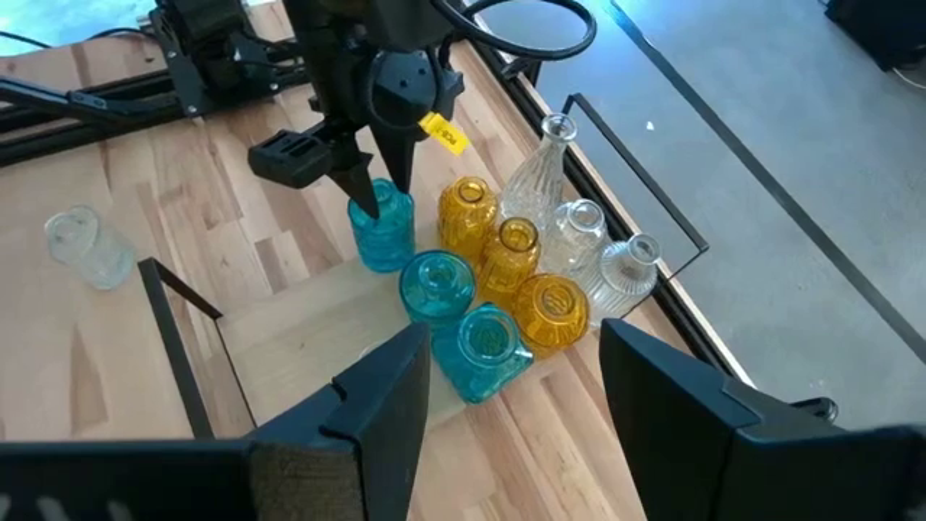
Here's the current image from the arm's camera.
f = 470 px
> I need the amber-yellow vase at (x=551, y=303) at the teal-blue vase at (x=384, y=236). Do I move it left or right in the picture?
left
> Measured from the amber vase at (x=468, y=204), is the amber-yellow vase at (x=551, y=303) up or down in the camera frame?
down
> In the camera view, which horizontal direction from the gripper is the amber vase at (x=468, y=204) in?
left
